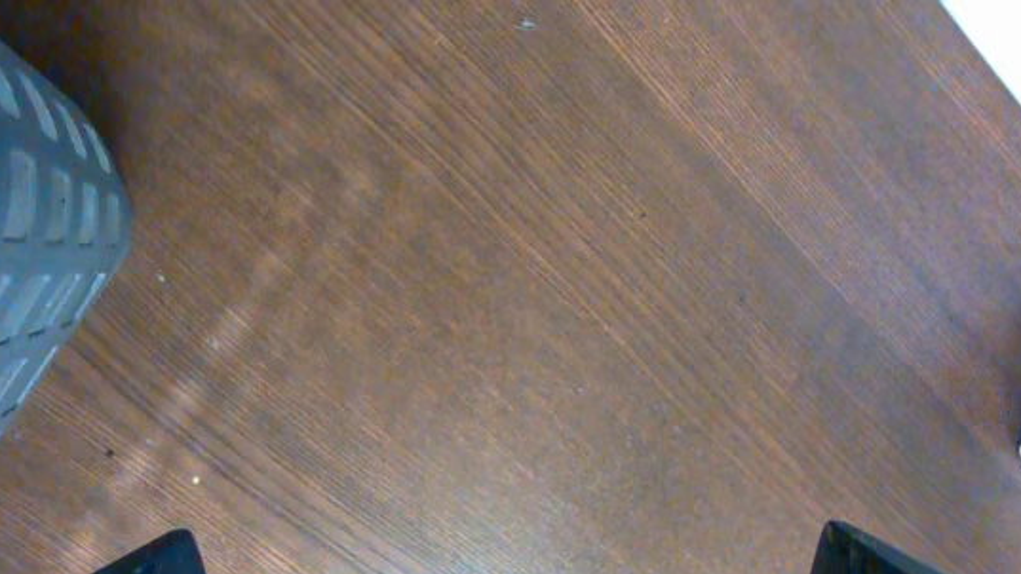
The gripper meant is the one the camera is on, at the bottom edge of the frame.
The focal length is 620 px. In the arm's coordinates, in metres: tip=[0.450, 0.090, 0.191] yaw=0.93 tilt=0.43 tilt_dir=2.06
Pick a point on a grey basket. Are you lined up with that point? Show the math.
Grey basket: pixel (14, 196)
Going straight down, the gripper lands at: (430, 385)
Offset right in the picture ≈ -0.105 m
Offset up in the picture ≈ 0.064 m
Picture right, in the arm's axes = (cos(yaw), sin(yaw)) = (cos(0.93), sin(0.93)) = (0.598, 0.802)
Picture up, in the arm's axes = (-sin(yaw), cos(yaw)) = (-0.802, 0.598)
Move = offset right × picture right + offset up × picture up = -0.105 × (0.598, 0.802) + 0.064 × (-0.802, 0.598) = (-0.114, -0.046) m
Goal = tip + move = (0.450, 0.090) + (-0.114, -0.046) = (0.336, 0.044) m
Length of the move = √((-0.114)² + (-0.046)²) = 0.123 m
Lined up (within 0.02 m)? 0.123 ≥ 0.02, so no
